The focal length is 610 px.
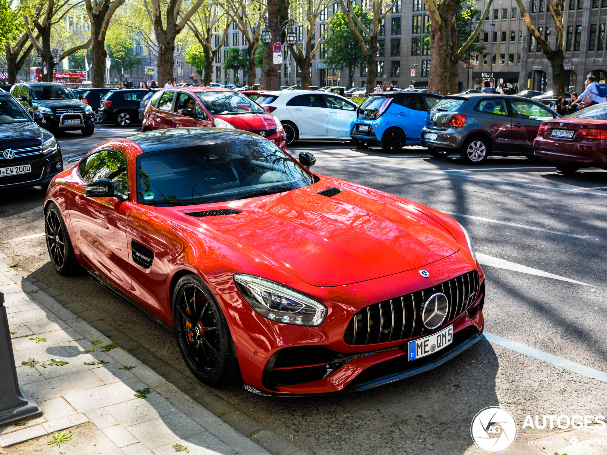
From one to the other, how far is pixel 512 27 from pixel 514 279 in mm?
82303

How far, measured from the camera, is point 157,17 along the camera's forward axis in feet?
107

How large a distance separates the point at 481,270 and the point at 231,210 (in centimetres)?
170

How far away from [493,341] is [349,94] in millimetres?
58545

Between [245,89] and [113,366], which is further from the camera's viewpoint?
[245,89]

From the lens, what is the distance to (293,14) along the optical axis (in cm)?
5331

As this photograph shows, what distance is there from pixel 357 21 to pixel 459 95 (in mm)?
27385

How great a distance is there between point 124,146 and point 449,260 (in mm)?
2757

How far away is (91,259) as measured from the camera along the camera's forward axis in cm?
522

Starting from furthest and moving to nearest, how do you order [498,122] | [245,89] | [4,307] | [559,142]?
[245,89]
[498,122]
[559,142]
[4,307]

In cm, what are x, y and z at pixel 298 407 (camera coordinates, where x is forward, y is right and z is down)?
(356, -3, 104)

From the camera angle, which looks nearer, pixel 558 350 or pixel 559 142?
pixel 558 350

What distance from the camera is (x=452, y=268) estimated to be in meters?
3.69

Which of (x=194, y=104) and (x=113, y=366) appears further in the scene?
(x=194, y=104)

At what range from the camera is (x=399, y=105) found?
1618 centimetres

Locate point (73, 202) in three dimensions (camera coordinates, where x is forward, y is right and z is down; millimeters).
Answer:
(5406, -2029, -220)

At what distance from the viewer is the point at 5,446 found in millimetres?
2956

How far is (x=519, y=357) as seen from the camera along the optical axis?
4.08 meters

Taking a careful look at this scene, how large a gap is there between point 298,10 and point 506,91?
2611 cm

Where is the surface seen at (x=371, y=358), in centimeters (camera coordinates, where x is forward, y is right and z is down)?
(332, 37, 71)

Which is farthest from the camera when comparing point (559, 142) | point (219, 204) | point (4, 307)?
point (559, 142)

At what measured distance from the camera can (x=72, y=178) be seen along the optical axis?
5.71m

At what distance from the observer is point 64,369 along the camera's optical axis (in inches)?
151
